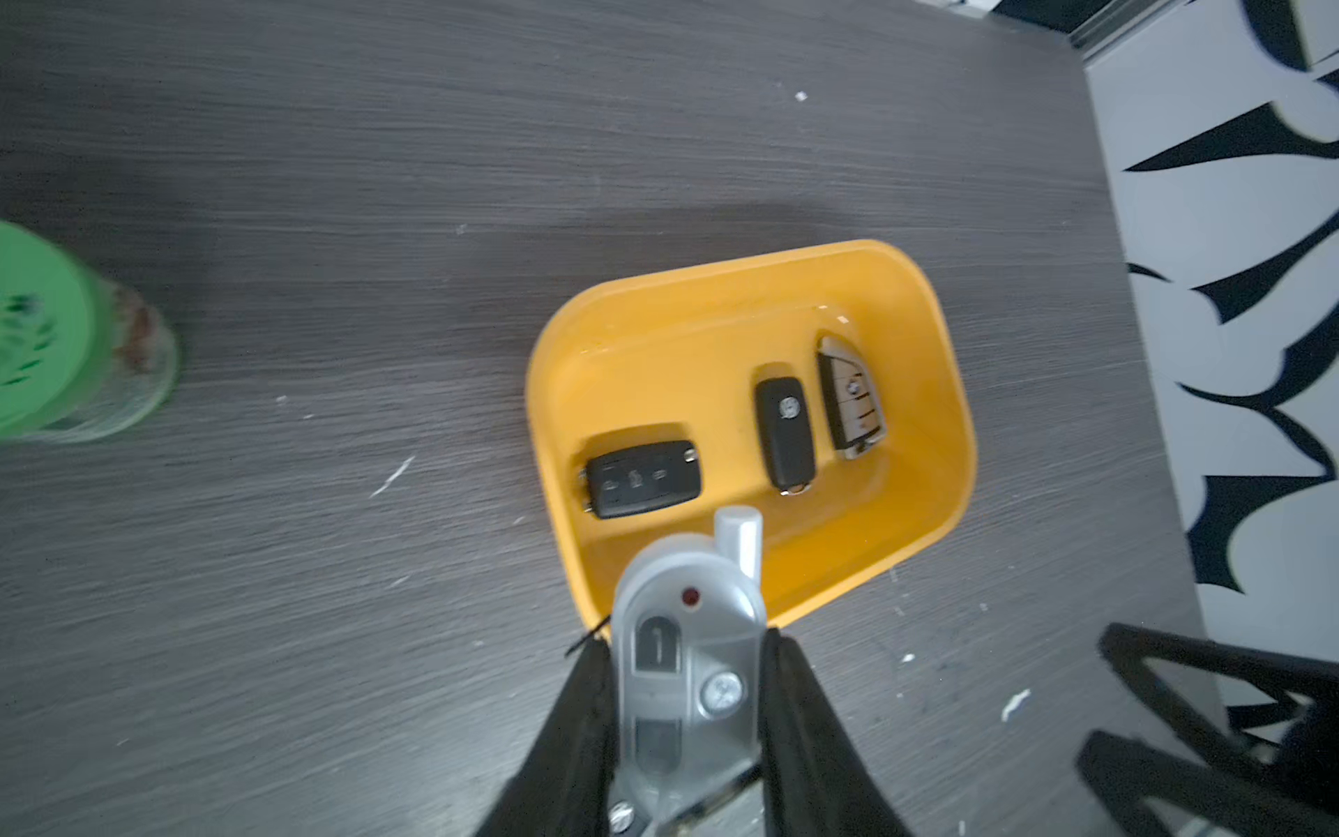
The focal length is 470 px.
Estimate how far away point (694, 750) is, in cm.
8.2
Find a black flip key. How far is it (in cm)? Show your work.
Pixel: (644, 478)
Edge pixels: (589, 488), (699, 468)
Apparent size = √((699 − 589)² + (488 − 468)²) = 112 px
True size ≈ 6.1 cm
Distance = focal length × true size / apparent size = 470 × 6.1 / 112 = 25.6 cm
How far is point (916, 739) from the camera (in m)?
0.32
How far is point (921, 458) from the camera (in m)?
0.30
